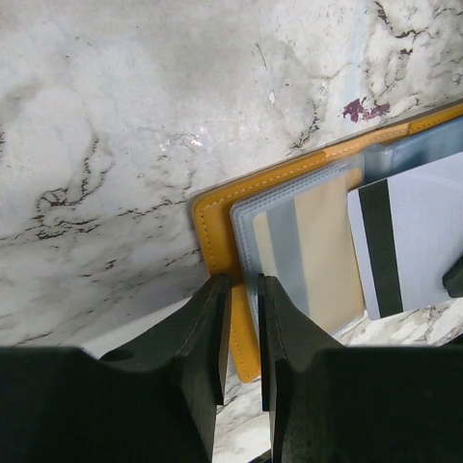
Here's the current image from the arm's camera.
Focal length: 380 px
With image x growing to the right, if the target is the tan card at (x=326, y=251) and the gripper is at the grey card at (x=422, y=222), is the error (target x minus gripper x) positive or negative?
negative
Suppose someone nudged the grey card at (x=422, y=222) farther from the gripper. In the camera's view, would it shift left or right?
right
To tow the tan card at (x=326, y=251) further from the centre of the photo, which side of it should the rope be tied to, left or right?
right
